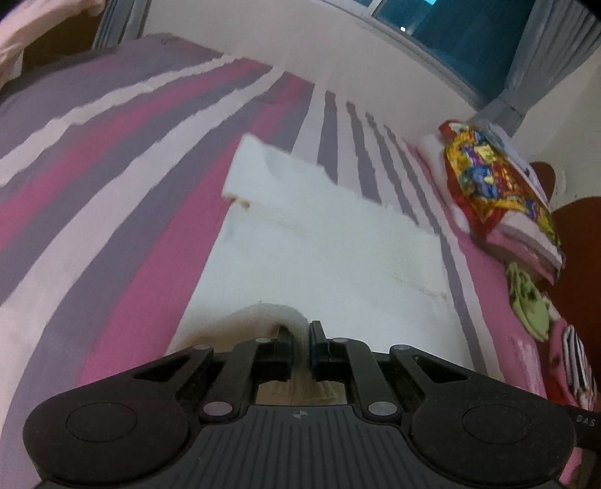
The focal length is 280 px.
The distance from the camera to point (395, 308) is 0.355 meters.
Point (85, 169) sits 0.258 meters from the camera.
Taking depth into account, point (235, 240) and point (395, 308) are 0.222 meters apart.
